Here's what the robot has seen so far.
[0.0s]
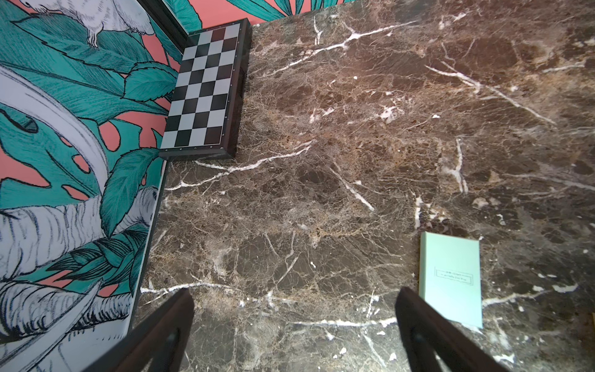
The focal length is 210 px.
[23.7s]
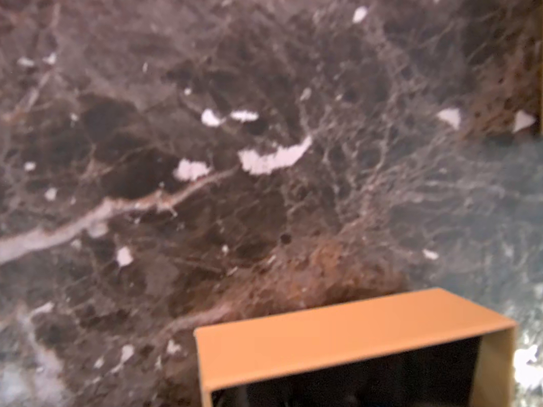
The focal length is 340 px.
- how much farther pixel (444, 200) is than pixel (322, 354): 3.8 centimetres
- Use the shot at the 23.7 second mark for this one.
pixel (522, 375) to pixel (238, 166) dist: 13.0 centimetres
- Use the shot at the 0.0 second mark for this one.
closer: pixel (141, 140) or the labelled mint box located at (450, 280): the labelled mint box located at (450, 280)
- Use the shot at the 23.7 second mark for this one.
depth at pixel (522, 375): 13.6 centimetres
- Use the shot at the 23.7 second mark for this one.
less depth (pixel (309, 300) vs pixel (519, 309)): pixel (309, 300)
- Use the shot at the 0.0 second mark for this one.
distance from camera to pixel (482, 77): 30.0 centimetres
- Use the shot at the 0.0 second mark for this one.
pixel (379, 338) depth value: 24.5 centimetres
